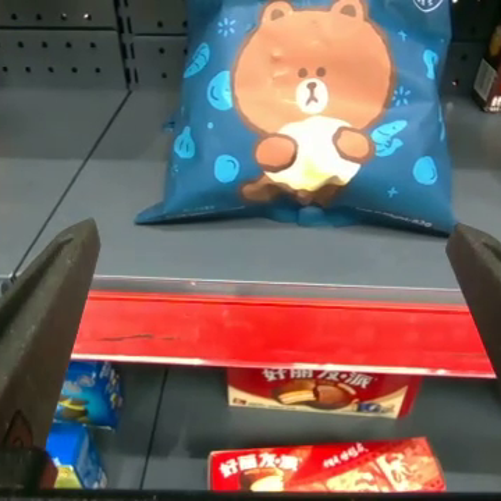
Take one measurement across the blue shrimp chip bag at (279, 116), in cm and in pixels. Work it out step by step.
Actual size ≈ 14.9 cm
Opposite edges: (176, 116), (441, 116)
Size in the image = 441 - 176 = 265 px
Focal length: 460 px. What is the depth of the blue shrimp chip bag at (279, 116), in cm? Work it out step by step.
Distance from the camera = focal length · actual size / size in the image = 460 · 14.9 / 265 = 25.9 cm
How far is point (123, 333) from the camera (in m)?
0.249
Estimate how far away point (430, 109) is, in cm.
24.6
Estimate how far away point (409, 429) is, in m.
0.615
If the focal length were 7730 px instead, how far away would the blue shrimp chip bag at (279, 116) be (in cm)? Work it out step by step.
Distance from the camera = focal length · actual size / size in the image = 7730 · 14.9 / 265 = 434.6 cm
